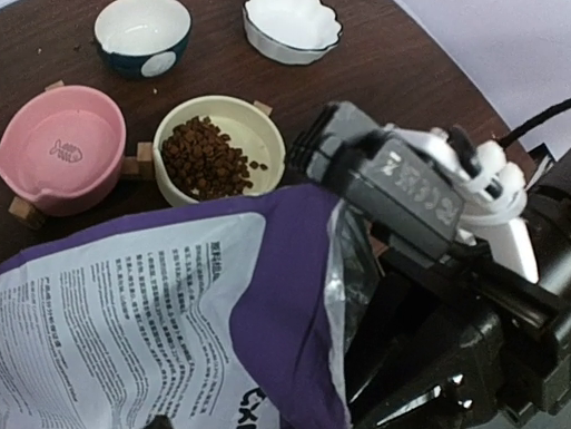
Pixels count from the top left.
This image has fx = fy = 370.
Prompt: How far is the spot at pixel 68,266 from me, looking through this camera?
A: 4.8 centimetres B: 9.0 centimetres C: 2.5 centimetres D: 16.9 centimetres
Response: D

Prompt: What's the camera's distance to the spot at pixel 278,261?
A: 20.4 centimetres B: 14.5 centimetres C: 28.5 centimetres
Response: B

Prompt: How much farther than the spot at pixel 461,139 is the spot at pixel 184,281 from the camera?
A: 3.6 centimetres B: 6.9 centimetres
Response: B

